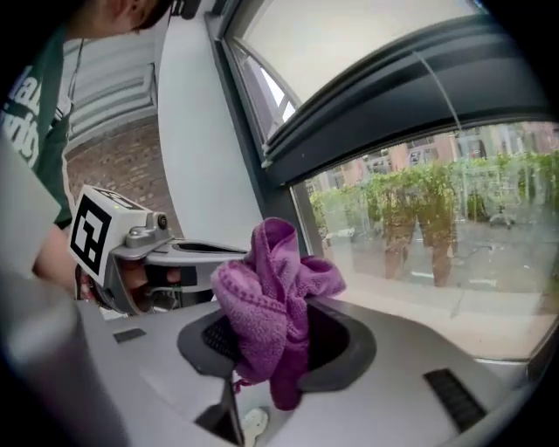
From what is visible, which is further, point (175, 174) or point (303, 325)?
point (175, 174)

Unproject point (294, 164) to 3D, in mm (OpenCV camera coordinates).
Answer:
(36, -149, 295)

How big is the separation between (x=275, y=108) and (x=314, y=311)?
23.07 inches

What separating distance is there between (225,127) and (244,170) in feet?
0.530

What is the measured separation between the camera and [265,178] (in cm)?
39.2

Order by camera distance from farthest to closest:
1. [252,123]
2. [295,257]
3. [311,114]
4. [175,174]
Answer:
[252,123] → [175,174] → [311,114] → [295,257]

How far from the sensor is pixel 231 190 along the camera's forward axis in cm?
37.2

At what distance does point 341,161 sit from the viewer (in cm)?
23.2

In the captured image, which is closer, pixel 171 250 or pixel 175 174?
pixel 171 250

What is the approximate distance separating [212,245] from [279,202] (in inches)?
12.02

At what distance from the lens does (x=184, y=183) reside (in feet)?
0.977

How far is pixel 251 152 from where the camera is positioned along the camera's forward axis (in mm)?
364

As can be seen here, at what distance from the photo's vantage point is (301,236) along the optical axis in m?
0.477

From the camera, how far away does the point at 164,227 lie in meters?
0.125

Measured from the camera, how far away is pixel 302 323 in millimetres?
71

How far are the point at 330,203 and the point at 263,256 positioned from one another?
0.361 metres

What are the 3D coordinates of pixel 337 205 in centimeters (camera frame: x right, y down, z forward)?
(17.8, -6.5, 38.1)

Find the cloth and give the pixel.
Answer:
(272, 306)
